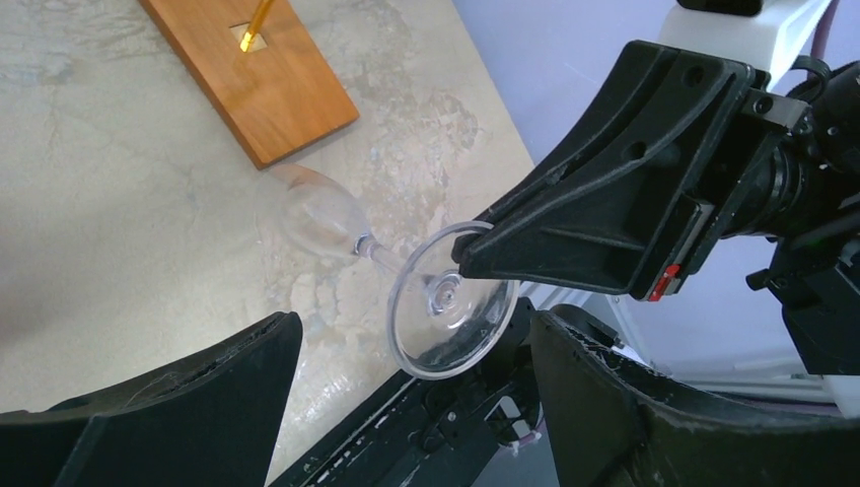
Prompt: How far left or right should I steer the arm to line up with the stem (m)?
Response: Left 0.057 m.

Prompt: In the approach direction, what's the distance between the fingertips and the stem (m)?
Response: 0.213 m.

